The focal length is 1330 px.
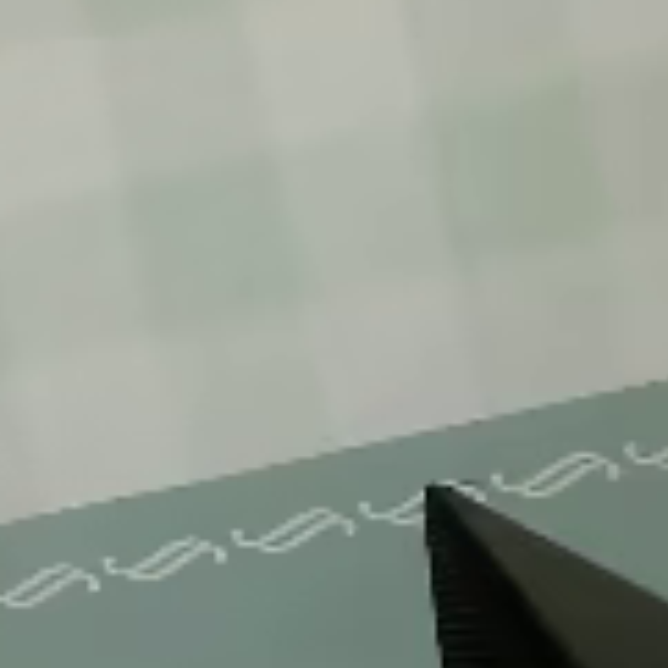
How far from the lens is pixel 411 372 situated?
13.53 inches

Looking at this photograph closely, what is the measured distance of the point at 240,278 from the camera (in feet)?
1.105

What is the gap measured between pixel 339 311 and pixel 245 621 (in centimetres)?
8.5

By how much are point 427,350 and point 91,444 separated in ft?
0.295

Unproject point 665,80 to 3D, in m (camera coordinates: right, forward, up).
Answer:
(0.081, 0.337, 0.063)

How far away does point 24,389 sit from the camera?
33.7cm

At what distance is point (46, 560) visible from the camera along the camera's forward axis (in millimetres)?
344

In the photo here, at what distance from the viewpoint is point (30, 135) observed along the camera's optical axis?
1.075 feet

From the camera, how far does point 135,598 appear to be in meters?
0.346

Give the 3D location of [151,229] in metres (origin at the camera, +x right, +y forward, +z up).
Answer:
(-0.046, 0.333, 0.027)

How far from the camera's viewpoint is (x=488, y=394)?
0.346m

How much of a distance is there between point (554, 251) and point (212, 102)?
0.094 metres

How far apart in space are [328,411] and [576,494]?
6.8cm

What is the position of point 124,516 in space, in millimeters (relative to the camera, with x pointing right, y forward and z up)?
(-55, 343, -48)

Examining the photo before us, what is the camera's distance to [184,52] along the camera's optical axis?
32.7cm

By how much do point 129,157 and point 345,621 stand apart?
0.437 ft

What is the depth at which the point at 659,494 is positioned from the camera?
0.353m

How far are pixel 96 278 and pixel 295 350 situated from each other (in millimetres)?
54
